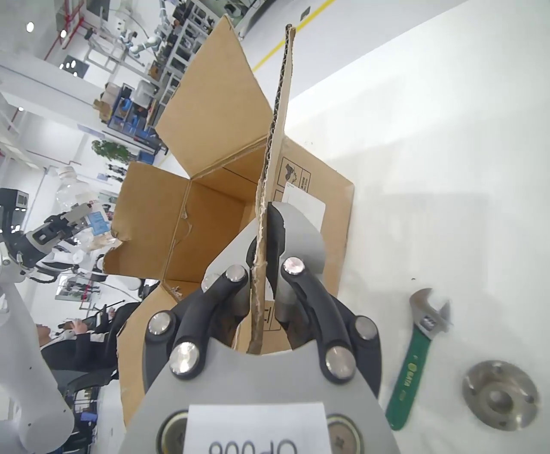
The z-distance from the camera to the green-handled wrench at column 415, row 356 is 20.0 cm.
The depth of pixel column 184, row 315 is 7.4 cm.
Of pixel column 451, row 329 and pixel column 90, row 114, the more remote from the camera is pixel column 90, row 114.
Measured from the camera, pixel column 366, row 18 is 122.5 cm away.
Seen from the camera, pixel column 442, row 221 lies at a depth of 21.7 cm.
Of pixel column 151, row 12 and pixel column 194, row 124, the camera is farther from pixel column 151, row 12.
